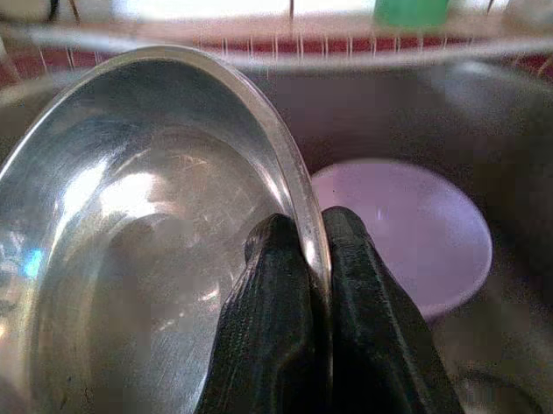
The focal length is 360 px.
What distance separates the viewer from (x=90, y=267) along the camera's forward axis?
15.9 cm

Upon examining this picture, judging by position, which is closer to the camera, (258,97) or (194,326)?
(258,97)

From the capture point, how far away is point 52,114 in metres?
0.147

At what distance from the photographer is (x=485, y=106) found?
280mm

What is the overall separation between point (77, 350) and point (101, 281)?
2.9 centimetres

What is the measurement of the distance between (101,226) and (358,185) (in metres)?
0.214

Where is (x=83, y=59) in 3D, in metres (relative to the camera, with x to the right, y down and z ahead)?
(-0.140, -0.107, 0.251)

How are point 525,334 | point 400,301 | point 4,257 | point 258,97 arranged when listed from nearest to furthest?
point 400,301 < point 258,97 < point 4,257 < point 525,334

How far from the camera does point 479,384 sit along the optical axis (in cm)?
25.1

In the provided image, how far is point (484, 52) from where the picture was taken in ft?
0.880

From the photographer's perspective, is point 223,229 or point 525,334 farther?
point 525,334

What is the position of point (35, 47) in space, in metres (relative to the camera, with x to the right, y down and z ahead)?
(-0.173, -0.114, 0.248)

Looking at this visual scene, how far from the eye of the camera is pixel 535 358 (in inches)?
9.89

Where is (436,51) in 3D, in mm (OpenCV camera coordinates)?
(126, -123, 272)

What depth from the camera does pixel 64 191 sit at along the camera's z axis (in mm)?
163

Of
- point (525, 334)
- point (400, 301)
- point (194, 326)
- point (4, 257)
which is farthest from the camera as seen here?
point (525, 334)

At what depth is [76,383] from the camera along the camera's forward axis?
0.143m

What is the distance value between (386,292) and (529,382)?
264 millimetres

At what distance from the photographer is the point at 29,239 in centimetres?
16.3

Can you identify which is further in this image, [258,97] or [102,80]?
[102,80]

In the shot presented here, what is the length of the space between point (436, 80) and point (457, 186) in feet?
0.332

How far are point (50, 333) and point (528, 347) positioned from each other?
1.001 ft

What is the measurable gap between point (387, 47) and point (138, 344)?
0.274 m
